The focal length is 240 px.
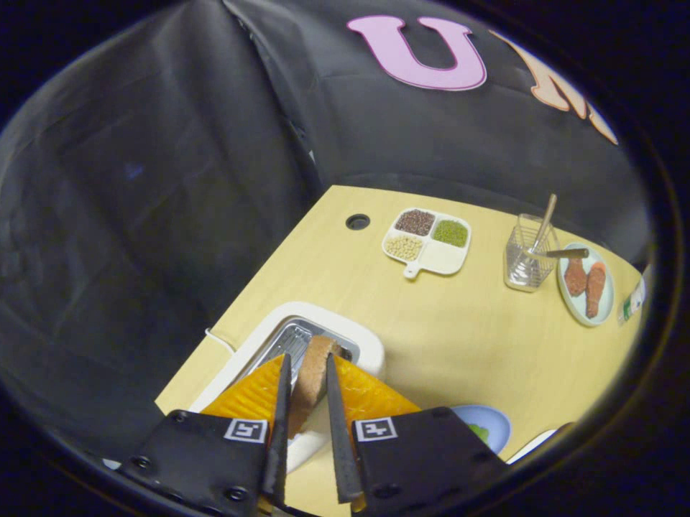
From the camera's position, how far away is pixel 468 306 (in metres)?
0.343

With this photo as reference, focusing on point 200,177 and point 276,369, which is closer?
point 276,369

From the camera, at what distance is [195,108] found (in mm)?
397

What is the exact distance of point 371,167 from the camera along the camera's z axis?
2.273ft

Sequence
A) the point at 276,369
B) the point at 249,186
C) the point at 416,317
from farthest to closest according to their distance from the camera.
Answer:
the point at 249,186
the point at 416,317
the point at 276,369

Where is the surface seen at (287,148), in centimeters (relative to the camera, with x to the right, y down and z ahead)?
(-17.3, -41.6, 67.6)

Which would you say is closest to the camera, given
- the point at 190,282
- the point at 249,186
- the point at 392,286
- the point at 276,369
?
the point at 276,369

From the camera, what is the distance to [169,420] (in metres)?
0.045

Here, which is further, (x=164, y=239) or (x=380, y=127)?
(x=380, y=127)

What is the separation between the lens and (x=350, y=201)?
62.4 centimetres

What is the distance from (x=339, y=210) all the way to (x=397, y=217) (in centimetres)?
16.6

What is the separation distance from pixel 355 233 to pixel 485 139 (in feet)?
1.456

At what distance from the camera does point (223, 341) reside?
36.0cm

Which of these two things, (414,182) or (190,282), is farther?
(414,182)

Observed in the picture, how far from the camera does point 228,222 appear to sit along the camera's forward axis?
0.597m

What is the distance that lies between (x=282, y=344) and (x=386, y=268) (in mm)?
285

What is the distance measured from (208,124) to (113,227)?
1.269ft

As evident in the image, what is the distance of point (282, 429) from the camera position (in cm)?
6.3

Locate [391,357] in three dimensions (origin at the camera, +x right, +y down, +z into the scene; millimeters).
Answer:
(72, 163, 312)

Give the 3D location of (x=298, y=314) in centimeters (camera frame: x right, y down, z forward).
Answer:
(-4.1, 5.9, 20.4)

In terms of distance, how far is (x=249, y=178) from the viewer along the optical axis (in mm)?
615

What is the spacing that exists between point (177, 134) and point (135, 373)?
758mm

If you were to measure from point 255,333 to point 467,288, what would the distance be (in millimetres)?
343
